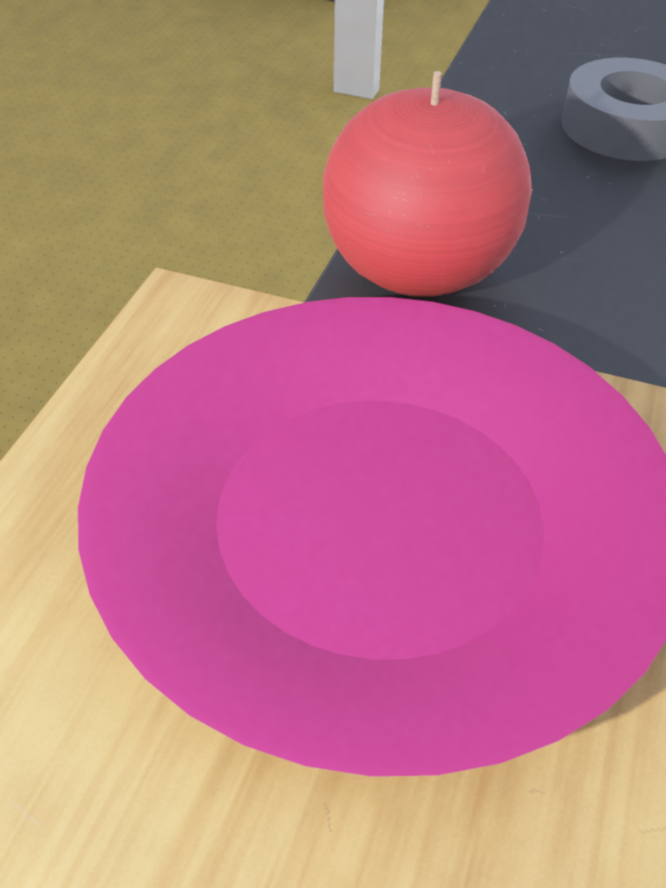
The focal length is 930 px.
What is the distance between the camera and the plate at (380,537)?
~26.1 cm
What is the depth value of the spot at (564,584)?
~24.6 cm
The plate at (380,537) is how far from the spot at (235,259)?
~124.3 cm
Estimate the camera's range to the spot at (235,259).
~145.2 cm
Check which of the spot at (65,120) and the spot at (483,619) is farther from the camera.
the spot at (65,120)
Tell me the distance from the camera to the spot at (649,35).
~49.6 cm
distance from camera to the spot at (523,281)?
~35.0 cm
